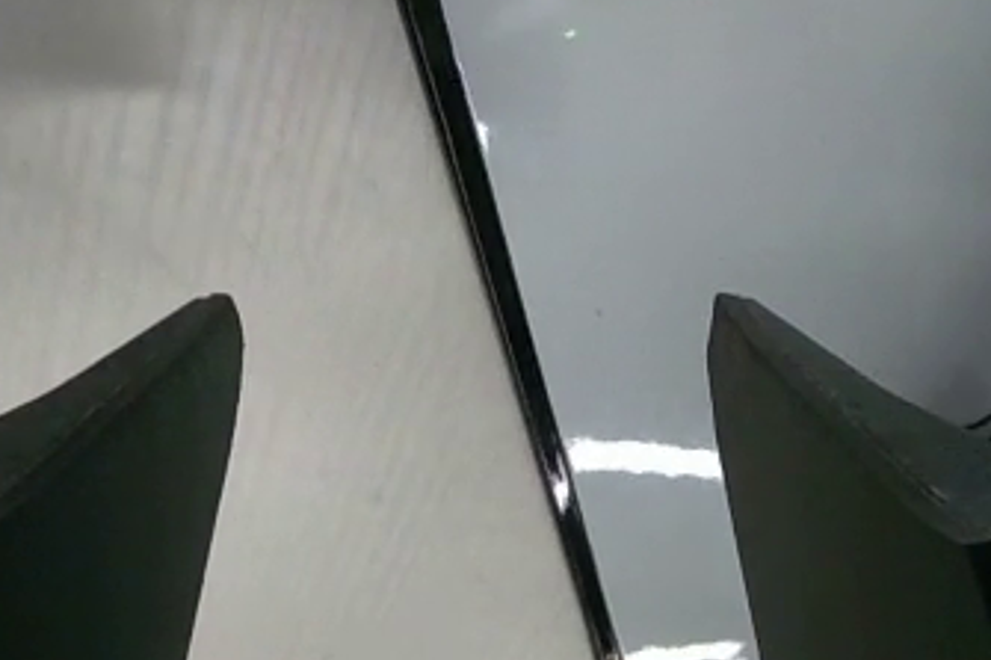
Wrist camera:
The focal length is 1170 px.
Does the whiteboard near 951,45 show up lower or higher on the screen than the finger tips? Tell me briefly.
The whiteboard near 951,45 is higher in the shot.
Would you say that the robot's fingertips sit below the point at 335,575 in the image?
No.
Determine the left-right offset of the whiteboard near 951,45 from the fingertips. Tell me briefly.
Roughly 92 mm right.
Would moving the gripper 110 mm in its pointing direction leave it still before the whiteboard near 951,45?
No.
